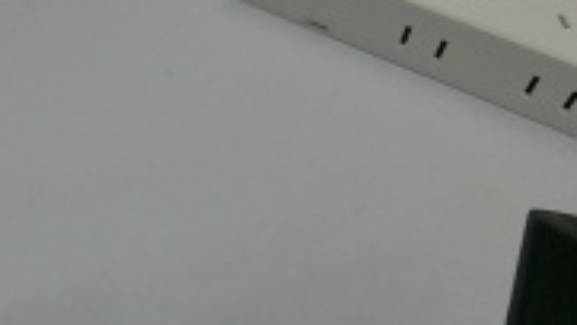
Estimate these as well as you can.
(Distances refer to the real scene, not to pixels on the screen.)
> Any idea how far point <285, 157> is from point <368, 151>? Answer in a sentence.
distance from point <285, 157> to point <368, 151> is roughly 0.028 m
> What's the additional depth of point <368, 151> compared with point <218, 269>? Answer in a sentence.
Relative to the camera, point <368, 151> is deeper than point <218, 269> by 0.045 m.
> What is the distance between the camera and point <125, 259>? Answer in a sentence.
Seen from the camera, point <125, 259> lies at a depth of 0.179 m.
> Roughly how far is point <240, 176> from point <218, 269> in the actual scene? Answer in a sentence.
The direct distance between point <240, 176> and point <218, 269> works out to 0.035 m.
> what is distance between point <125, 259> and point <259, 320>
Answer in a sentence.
Point <125, 259> and point <259, 320> are 0.039 m apart.
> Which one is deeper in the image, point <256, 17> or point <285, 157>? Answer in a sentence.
Measured from the camera, the farther of point <285, 157> and point <256, 17> is point <256, 17>.
